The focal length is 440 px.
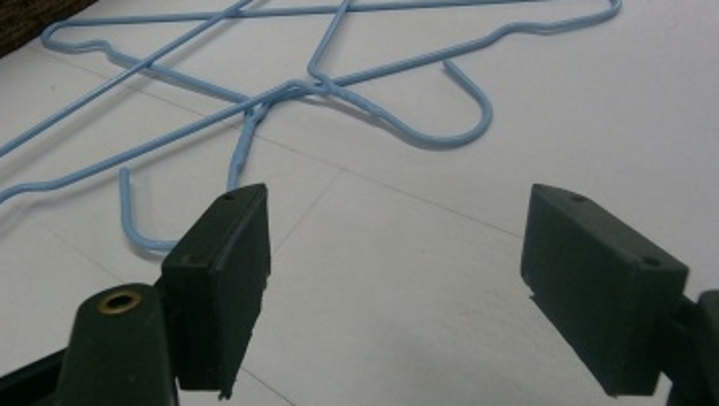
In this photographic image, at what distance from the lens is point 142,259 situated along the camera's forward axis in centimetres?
18.4

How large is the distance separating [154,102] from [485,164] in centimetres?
19.0

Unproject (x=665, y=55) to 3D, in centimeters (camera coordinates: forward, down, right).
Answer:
(22.4, -7.6, 15.8)

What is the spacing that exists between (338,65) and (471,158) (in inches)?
4.10

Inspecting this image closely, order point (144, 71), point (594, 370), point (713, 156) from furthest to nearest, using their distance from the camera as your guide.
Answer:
point (144, 71) → point (713, 156) → point (594, 370)

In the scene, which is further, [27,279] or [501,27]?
[501,27]

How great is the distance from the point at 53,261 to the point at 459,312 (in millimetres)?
172

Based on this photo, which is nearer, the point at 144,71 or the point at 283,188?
the point at 283,188

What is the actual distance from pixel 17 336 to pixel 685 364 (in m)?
0.21

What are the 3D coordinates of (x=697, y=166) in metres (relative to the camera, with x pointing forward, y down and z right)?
(0.179, -0.015, 0.138)

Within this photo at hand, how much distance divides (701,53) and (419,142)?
6.09 inches

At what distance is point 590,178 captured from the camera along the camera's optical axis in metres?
0.18

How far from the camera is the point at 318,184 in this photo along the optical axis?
198mm

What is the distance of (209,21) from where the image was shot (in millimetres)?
297

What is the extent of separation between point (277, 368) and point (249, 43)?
211 millimetres

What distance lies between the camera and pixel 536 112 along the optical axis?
0.21 meters

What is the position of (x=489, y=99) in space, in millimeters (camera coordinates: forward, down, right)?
(219, -52, 65)

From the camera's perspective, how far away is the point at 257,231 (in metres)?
0.09

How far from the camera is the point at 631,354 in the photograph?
0.229 feet

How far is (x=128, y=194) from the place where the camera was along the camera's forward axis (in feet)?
0.67

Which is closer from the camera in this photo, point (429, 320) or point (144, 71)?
point (429, 320)

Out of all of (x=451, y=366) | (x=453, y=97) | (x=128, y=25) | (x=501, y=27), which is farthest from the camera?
(x=128, y=25)

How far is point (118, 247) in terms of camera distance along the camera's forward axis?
0.622 ft
